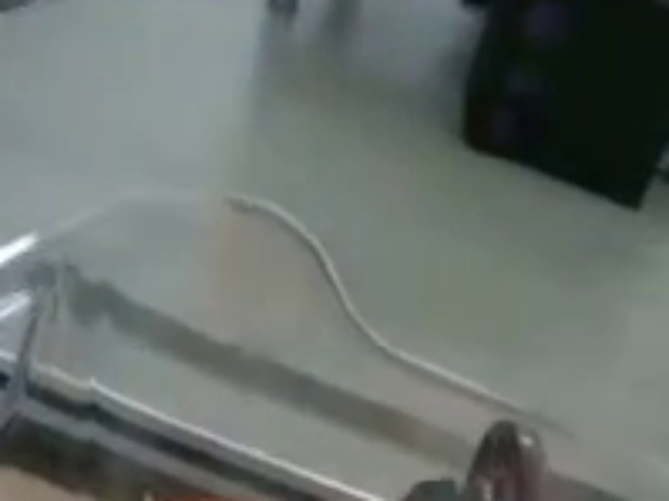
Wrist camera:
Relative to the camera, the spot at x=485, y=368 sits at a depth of 76 in.
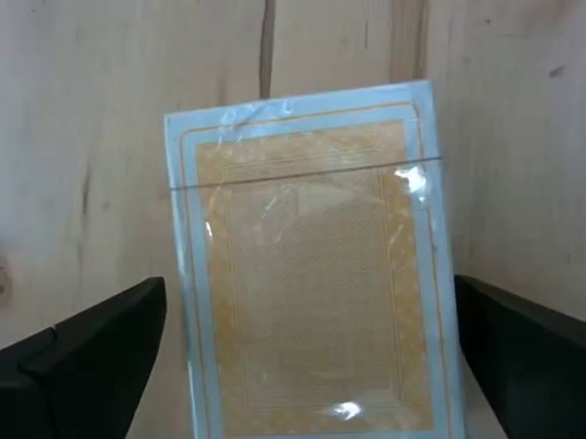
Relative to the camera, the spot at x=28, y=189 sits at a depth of 4 in.
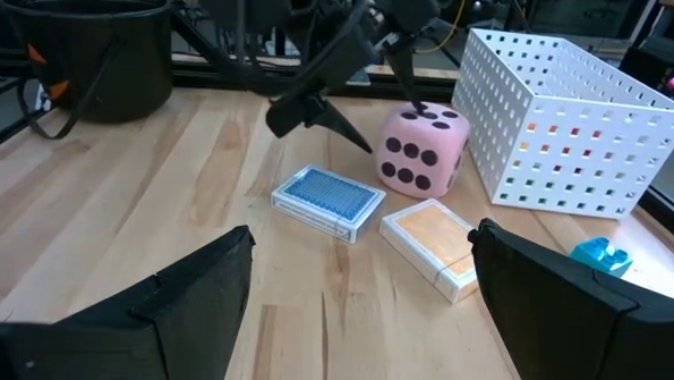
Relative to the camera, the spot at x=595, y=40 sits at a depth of 164 in.
